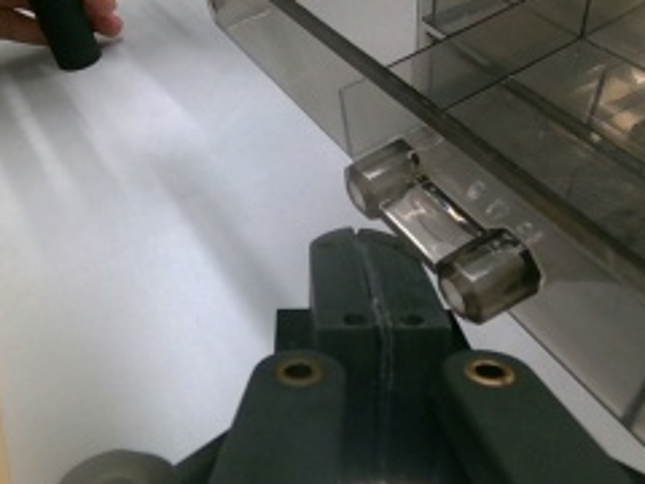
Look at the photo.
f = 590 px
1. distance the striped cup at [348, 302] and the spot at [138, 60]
This photo doesn't show any striped cup.
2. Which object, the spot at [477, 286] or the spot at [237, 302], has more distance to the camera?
The spot at [237, 302].
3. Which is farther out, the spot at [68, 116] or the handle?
The spot at [68, 116].
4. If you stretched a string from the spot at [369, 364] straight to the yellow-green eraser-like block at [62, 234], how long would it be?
I'd need a view that shows the yellow-green eraser-like block, and this one doesn't.
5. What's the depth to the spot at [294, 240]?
~20.4 cm.
